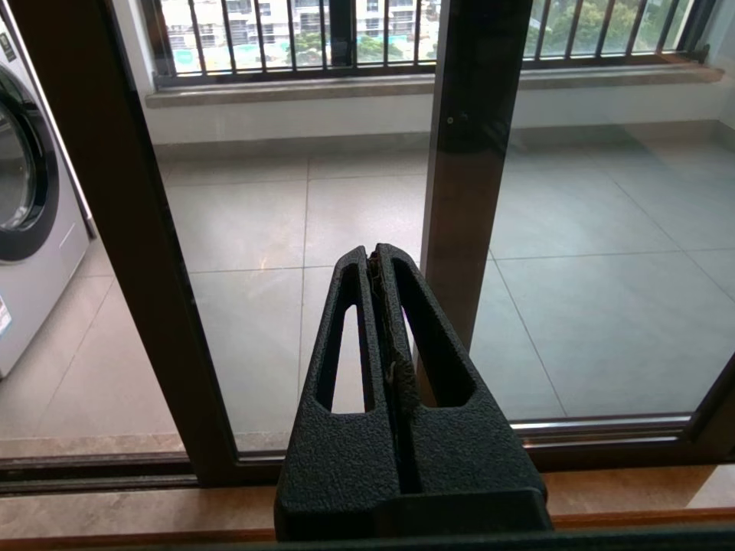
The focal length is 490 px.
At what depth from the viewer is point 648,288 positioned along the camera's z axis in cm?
69.5

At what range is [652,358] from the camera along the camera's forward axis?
31.11 inches

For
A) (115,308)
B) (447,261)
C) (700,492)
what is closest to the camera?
(447,261)

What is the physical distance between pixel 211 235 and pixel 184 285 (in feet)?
0.26

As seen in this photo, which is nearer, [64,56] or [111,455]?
[64,56]

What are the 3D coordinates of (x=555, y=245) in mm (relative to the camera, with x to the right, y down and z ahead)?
(237, -39, 643)

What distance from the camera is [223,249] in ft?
2.15

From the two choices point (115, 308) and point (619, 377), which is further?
point (115, 308)

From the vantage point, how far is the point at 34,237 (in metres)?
1.19

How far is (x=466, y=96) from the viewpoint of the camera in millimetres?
508

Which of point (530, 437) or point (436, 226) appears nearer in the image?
point (436, 226)

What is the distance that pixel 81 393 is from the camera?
3.915 feet

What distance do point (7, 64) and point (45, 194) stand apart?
320mm

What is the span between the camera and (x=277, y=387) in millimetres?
858

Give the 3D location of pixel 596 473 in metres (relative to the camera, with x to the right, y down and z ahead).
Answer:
(0.424, 0.369, 0.940)

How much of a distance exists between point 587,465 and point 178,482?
78.7 centimetres

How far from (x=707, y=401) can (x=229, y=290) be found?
0.78 m

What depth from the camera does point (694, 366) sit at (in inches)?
31.51

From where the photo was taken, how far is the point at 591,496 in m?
0.91

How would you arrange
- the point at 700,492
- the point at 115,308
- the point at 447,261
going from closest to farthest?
the point at 447,261
the point at 700,492
the point at 115,308

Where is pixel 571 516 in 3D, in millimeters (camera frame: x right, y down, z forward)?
(353, 420, 876)

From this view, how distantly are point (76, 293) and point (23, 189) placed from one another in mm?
372

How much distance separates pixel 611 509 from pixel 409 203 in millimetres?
680
